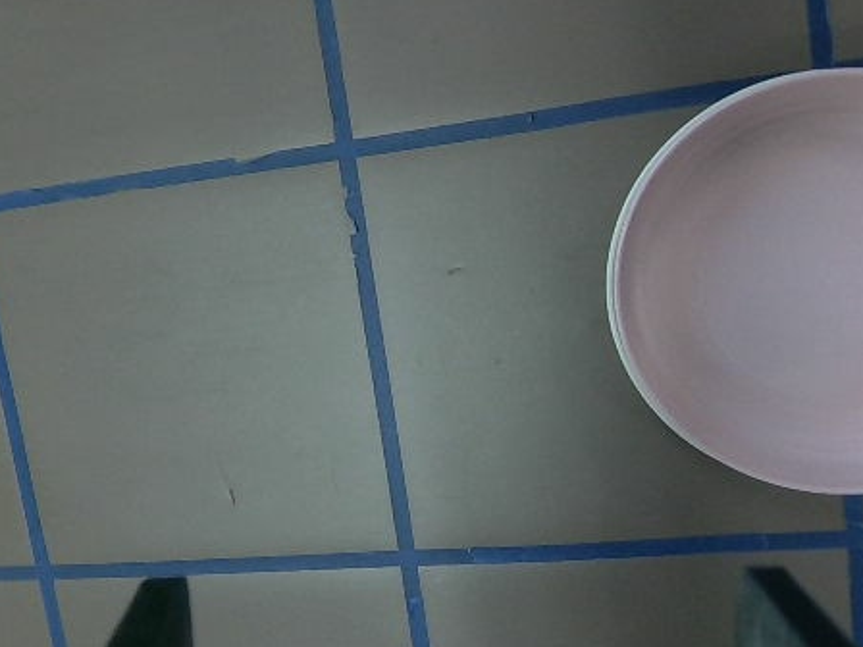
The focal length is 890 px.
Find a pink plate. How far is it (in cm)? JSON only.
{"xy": [761, 230], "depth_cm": 44.5}
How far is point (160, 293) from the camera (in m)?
0.527
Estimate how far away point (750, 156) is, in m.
0.436
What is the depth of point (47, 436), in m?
0.561
